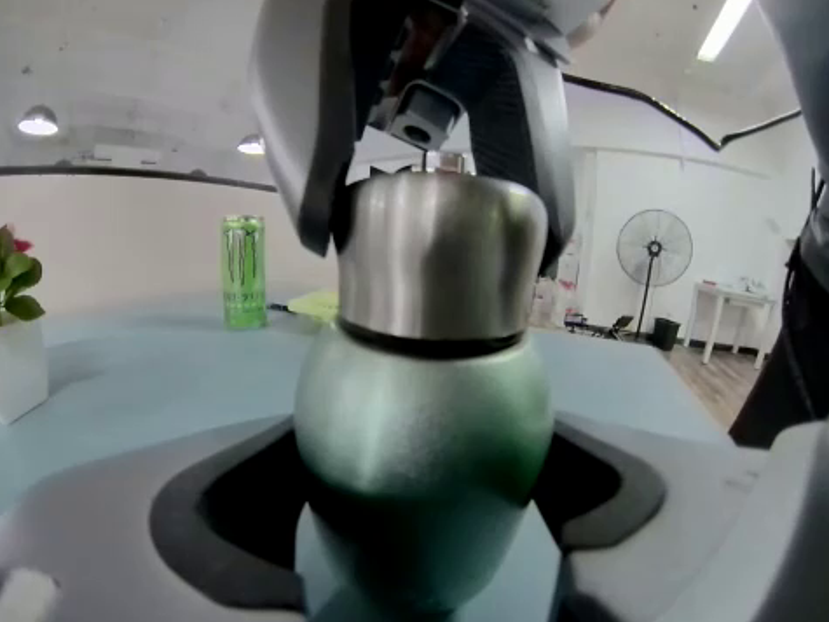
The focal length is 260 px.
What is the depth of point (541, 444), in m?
0.075
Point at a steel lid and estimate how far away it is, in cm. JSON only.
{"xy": [435, 254], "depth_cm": 6.2}
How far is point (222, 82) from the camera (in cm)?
270.7
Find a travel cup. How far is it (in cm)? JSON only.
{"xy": [419, 404], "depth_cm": 6.3}
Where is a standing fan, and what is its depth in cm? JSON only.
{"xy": [655, 250], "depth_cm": 215.9}
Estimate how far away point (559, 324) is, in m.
3.031
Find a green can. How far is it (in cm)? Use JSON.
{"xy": [243, 269], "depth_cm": 29.8}
